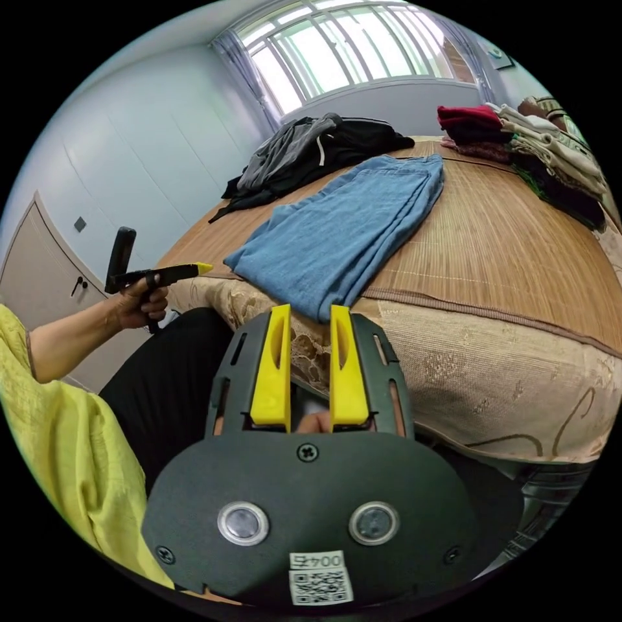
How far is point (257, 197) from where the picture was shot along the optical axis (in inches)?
22.98

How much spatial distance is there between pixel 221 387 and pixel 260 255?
0.243 m

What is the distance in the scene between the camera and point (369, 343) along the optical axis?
88 millimetres

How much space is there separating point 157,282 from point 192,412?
0.225m

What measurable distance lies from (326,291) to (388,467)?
155mm

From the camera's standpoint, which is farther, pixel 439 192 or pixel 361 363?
pixel 439 192

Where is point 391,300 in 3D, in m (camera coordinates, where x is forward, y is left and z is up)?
(0.165, -0.077, 0.015)

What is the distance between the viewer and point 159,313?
10.22 inches

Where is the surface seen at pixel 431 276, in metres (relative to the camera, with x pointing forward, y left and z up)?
(0.162, -0.123, 0.041)

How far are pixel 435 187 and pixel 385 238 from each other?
0.210 meters

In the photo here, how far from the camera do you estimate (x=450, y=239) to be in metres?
0.179

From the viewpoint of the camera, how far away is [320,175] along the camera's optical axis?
551 millimetres

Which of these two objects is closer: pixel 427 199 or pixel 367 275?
pixel 367 275

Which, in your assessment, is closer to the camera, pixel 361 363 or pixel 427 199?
pixel 361 363

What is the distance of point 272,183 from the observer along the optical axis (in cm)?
58.2

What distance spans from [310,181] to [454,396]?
0.720 m

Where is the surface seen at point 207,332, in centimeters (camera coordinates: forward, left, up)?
(30.9, 20.1, -3.0)

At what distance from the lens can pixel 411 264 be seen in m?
0.180

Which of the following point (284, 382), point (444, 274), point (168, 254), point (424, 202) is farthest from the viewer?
point (168, 254)

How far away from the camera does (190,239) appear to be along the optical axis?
811 mm

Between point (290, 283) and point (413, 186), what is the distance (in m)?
0.302

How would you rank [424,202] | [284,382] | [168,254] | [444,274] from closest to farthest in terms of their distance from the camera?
[284,382] → [444,274] → [424,202] → [168,254]

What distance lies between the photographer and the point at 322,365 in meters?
0.201
